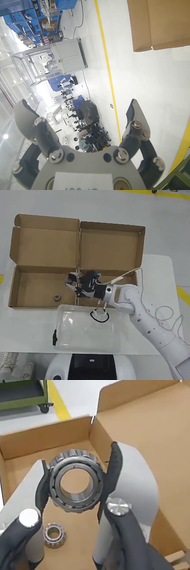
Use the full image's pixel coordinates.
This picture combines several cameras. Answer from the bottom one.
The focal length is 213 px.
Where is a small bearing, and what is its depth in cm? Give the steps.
Location: (54, 536)
Edge pixels: (55, 523), (55, 548)
Apparent size = 548 - 523 = 25 px
Actual size: about 3.7 cm
Distance = focal length * actual size / apparent size = 213 * 3.7 / 25 = 31.5 cm
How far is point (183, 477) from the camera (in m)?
0.31
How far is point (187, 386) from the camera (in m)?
0.43
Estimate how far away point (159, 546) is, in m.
0.30
